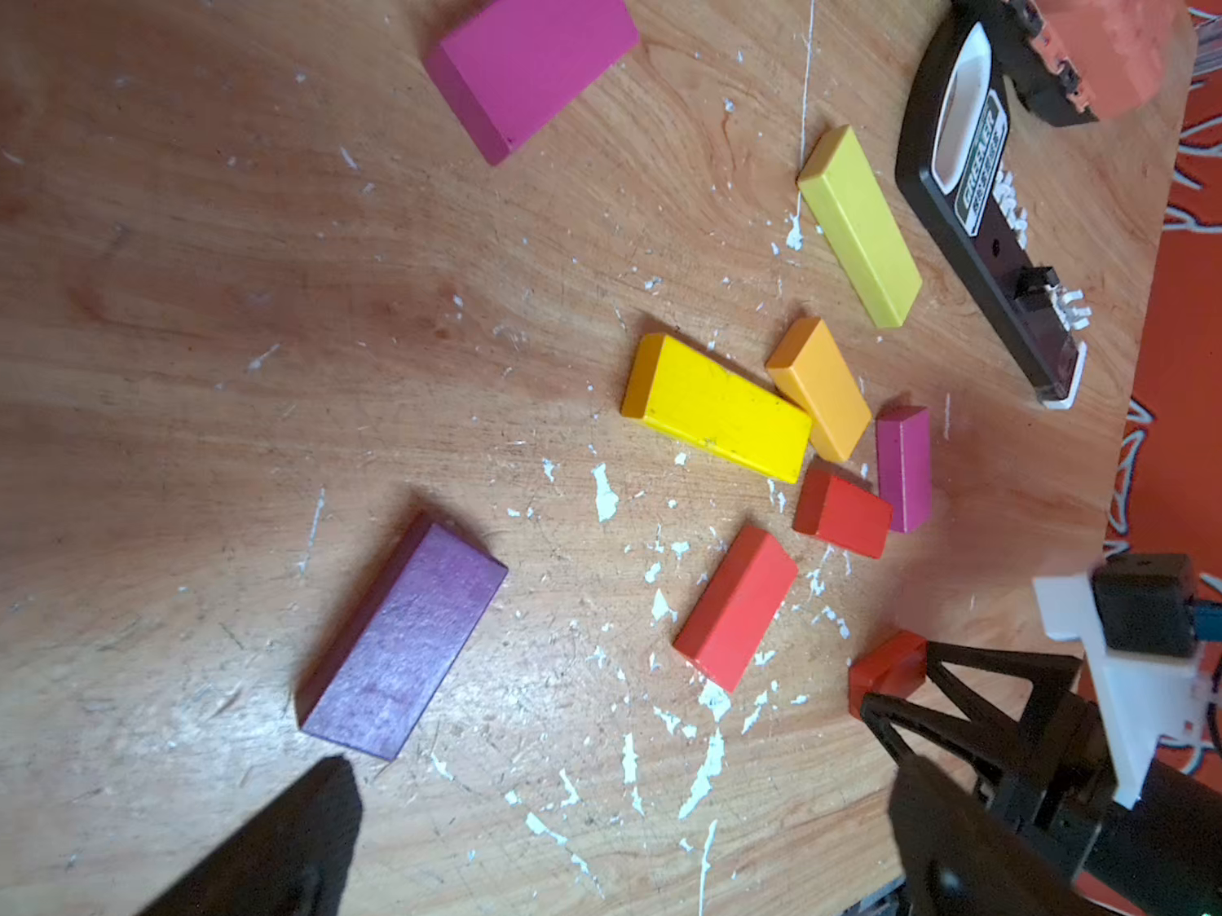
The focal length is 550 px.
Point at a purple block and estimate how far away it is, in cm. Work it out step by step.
Pixel: (405, 635)
Edges: (347, 606), (450, 668)
Apparent size = √((450 - 347)² + (668 - 606)²) = 120 px
Real size ≈ 3.3 cm
Distance = focal length · real size / apparent size = 550 · 3.3 / 120 = 15.1 cm
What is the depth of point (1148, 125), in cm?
48.5
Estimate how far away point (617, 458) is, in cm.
20.1
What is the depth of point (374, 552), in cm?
15.7
